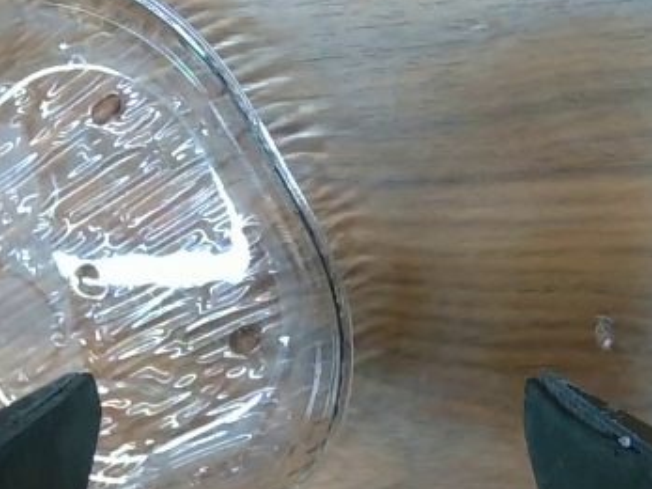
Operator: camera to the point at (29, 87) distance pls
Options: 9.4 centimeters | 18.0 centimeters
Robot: 18.0 centimeters
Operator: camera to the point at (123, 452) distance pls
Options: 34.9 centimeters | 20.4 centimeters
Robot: 20.4 centimeters
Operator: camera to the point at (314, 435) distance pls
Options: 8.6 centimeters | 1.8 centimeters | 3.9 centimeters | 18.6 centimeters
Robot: 18.6 centimeters
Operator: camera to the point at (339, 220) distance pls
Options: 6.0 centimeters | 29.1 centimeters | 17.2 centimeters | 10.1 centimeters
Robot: 17.2 centimeters
